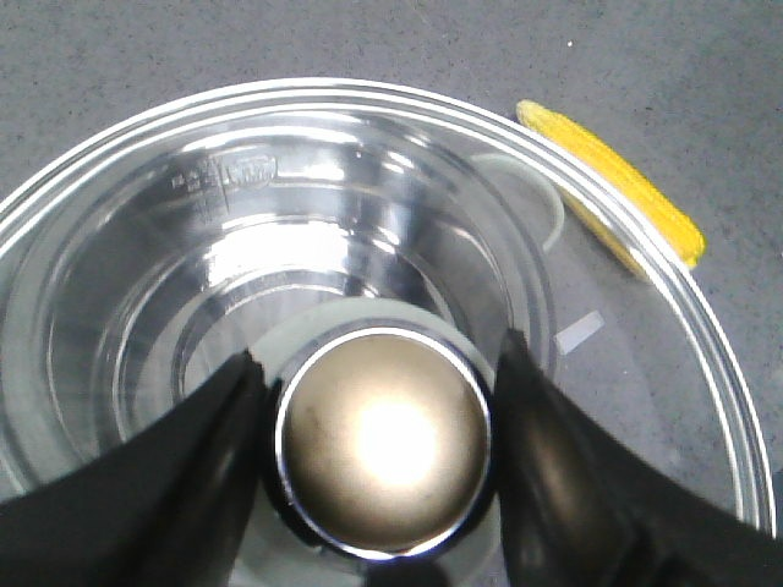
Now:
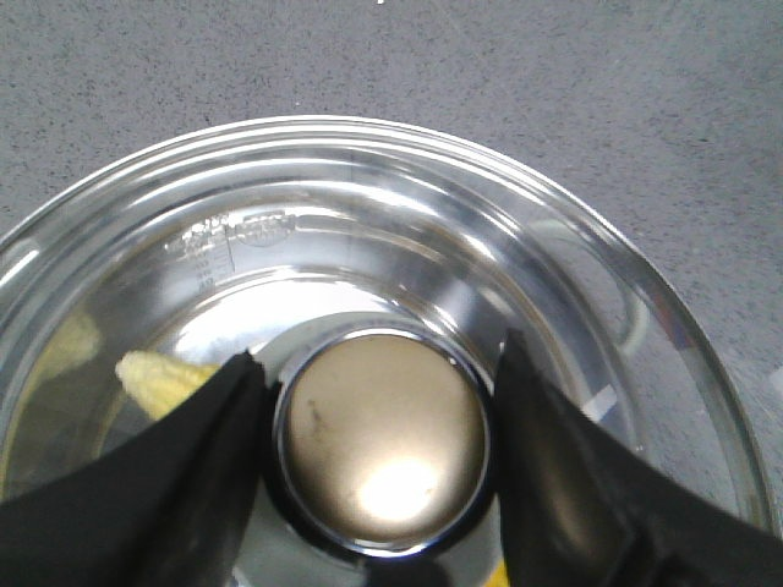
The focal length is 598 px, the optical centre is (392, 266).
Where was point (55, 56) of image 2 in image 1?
[72, 56]
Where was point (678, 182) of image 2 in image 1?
[625, 144]
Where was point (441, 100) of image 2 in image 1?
[411, 82]
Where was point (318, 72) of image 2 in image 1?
[302, 62]
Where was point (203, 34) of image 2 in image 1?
[200, 34]
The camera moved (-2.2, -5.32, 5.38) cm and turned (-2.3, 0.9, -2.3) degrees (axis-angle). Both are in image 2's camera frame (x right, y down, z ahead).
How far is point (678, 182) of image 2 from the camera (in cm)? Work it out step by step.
Match in image 1: (625, 144)
Lens distortion: small
Corrected for the turn = (625, 144) rotated by (2.3, -0.9, 2.3) degrees = (621, 129)
Parallax in x = 621 - 678 = -57 px
Pixels from centre = 621 - 392 = 229 px
Depth = (focal length × move right - pixels from centre × move ahead) / parallax = (598 × (-2.2) - 229 × 5.38) / (-57) = (-1315.6 - 1232.02) / (-57) = -2547.62 / (-57) = 44.7 cm
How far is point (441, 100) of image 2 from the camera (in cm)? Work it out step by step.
Match in image 1: (411, 82)
Lens distortion: small
Corrected for the turn = (411, 82) rotated by (2.3, -0.9, 2.3) degrees = (410, 56)
Parallax in y = 56 - 100 = -44 px
Pixels from centre = 56 - 266 = -210 px
Depth = (focal length × move down - pixels from centre × move ahead) / parallax = (598 × (-5.32) - (-210) × 5.38) / (-44) = (-3181.36 - (-1129.8)) / (-44) = -2051.56 / (-44) = 46.6 cm
